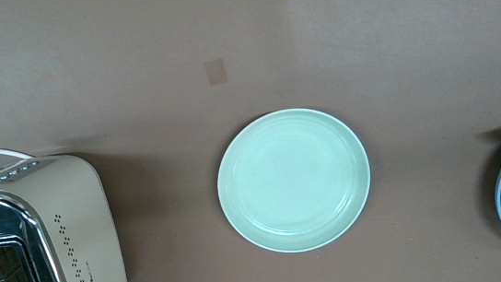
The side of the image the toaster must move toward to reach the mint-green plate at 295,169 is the right.
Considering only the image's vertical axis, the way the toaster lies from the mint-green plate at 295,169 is down.
